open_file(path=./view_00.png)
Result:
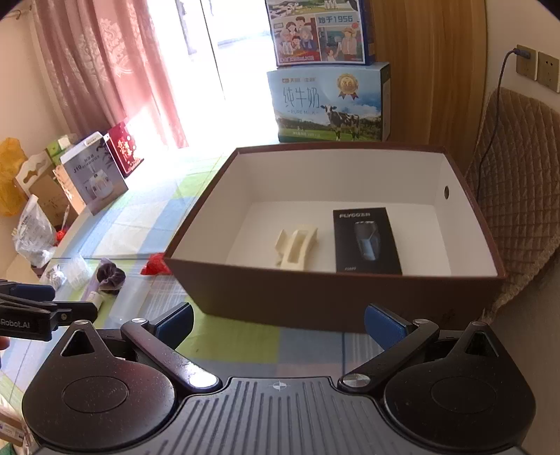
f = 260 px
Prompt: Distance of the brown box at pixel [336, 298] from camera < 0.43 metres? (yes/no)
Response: Yes

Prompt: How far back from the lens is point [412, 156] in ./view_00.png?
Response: About 0.355 metres

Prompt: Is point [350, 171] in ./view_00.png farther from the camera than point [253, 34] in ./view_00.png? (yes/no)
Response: No

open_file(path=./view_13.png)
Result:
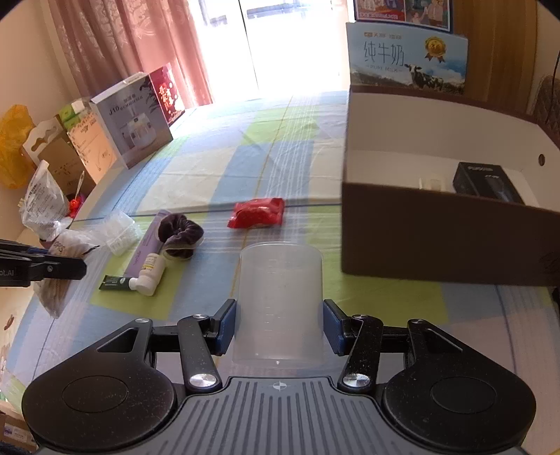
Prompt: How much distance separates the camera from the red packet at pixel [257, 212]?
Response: About 0.322 metres

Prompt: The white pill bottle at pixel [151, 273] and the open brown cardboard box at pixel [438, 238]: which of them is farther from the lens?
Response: The white pill bottle

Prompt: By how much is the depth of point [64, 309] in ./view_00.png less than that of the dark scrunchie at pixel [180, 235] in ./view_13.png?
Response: 0.153 metres

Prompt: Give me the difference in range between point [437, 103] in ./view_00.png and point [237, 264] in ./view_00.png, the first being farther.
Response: About 0.199 metres

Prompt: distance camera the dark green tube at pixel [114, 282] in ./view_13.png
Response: About 0.301 metres

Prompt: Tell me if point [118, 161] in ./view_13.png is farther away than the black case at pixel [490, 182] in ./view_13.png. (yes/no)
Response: Yes

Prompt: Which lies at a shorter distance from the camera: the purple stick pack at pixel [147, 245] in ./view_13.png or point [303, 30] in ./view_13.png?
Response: The purple stick pack at pixel [147, 245] in ./view_13.png

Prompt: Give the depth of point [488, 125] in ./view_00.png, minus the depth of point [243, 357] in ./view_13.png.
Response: 0.390 metres

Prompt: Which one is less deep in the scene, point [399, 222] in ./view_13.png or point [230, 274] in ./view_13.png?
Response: Point [399, 222] in ./view_13.png

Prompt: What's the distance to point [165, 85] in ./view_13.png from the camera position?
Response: About 0.567 metres

